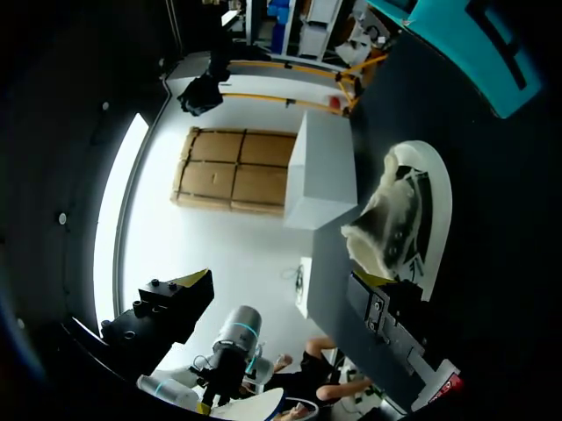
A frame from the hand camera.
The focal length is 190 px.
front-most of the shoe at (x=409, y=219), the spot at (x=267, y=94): the shoe at (x=409, y=219)
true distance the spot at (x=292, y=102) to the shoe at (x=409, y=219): 1.49 m
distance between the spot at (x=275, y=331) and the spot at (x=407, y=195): 1.68 m
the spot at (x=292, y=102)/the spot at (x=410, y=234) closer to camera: the spot at (x=410, y=234)
